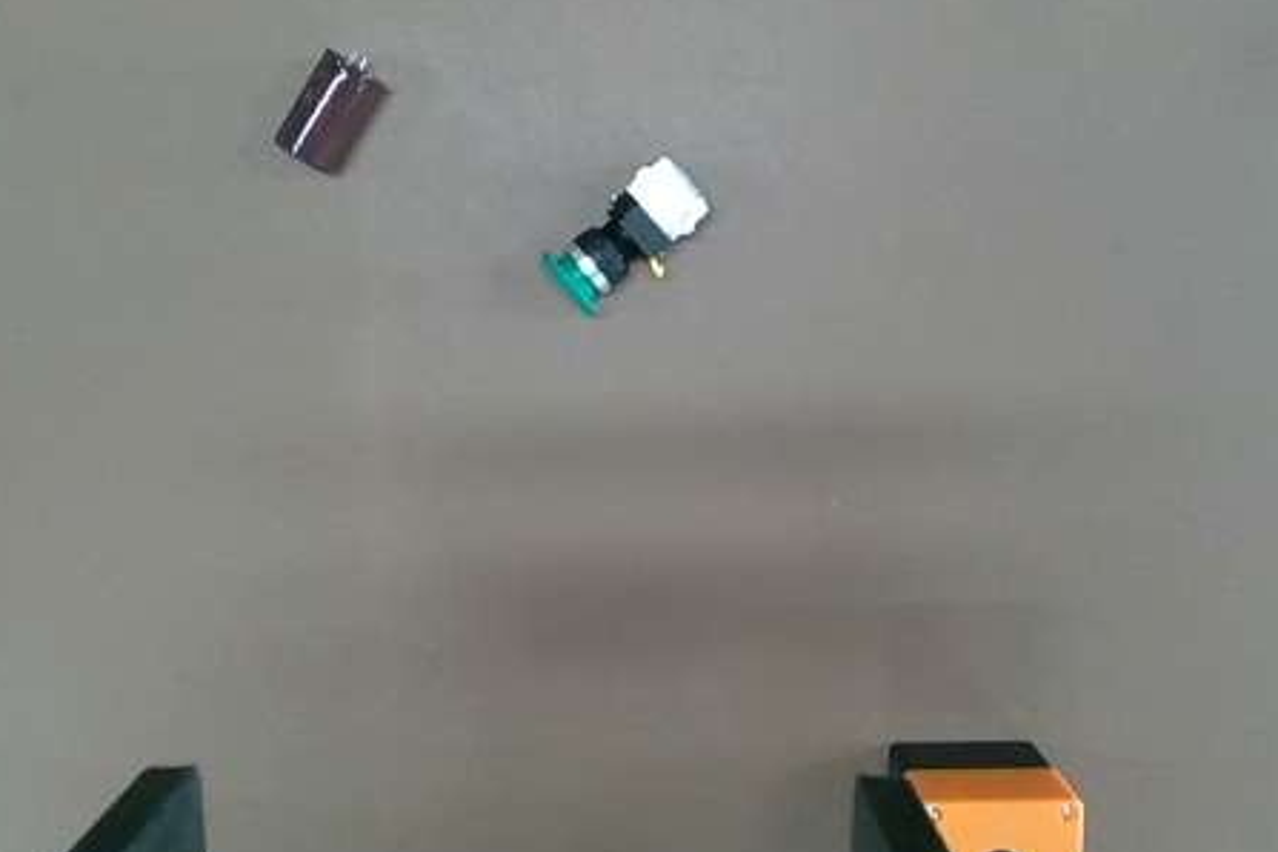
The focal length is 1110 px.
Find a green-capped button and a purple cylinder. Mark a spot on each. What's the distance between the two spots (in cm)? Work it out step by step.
Green-capped button: pixel (618, 241), depth ~ 51.9 cm
Purple cylinder: pixel (333, 110), depth ~ 51.3 cm
Gap in the image plane ~ 14.6 cm
Depth gap = 51.9 - 51.3 = 0.6 cm
Distance = sqrt(gap in the image plane**2 + depth gap**2) = sqrt(14.6**2 + 0.6**2) = 14.6 cm
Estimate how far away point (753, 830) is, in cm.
58.3
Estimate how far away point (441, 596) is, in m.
0.569
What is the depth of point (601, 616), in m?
0.569
